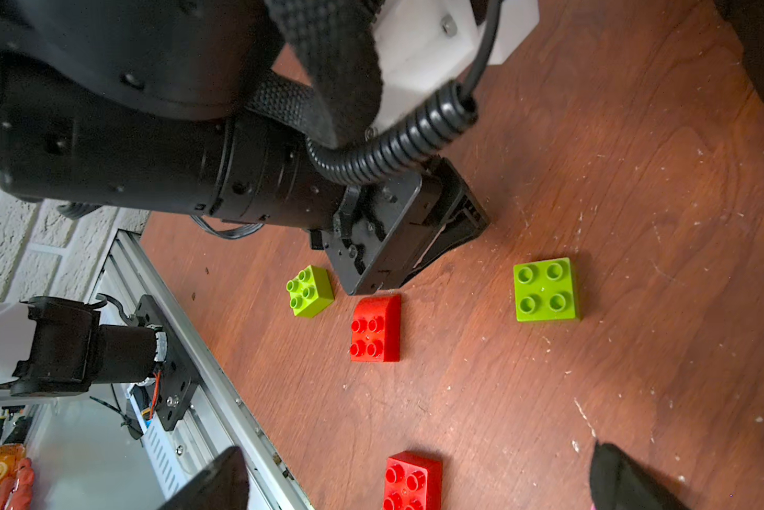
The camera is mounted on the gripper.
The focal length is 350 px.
Is the lime green studded brick at (542, 280) less than 30cm from where the fingers end?
Answer:
Yep
